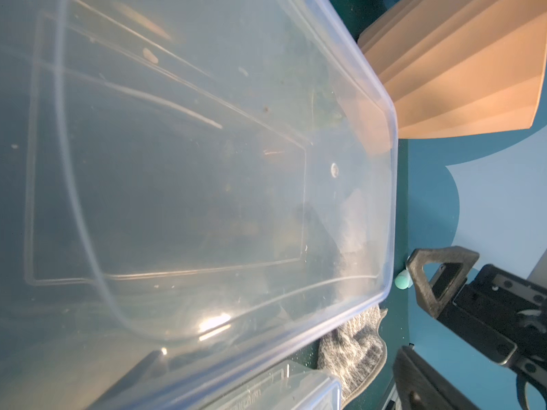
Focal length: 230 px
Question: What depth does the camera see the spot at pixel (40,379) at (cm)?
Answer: ~9.9 centimeters

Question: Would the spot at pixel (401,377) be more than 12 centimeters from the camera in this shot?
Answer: No

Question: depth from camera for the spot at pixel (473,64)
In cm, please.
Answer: ~23.0 centimeters

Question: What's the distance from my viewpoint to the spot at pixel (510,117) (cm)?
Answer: ~24.6 centimeters

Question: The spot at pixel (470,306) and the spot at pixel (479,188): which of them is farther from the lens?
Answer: The spot at pixel (479,188)

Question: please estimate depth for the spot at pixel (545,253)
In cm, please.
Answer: ~43.9 centimeters

